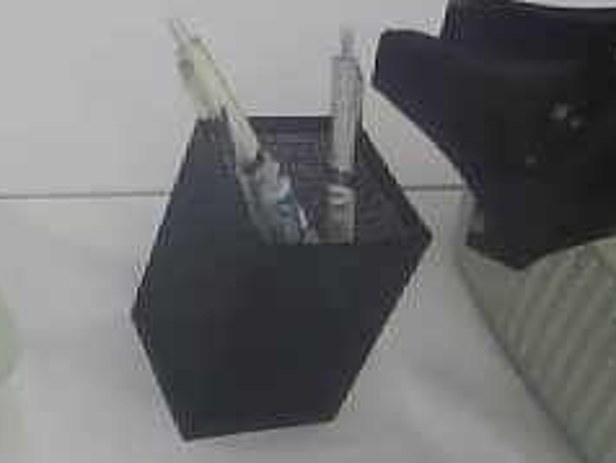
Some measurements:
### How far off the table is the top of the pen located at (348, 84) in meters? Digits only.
0.132

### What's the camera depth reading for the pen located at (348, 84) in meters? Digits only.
0.489

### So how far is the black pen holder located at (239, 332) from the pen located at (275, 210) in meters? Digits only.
0.048

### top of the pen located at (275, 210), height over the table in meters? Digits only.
0.133

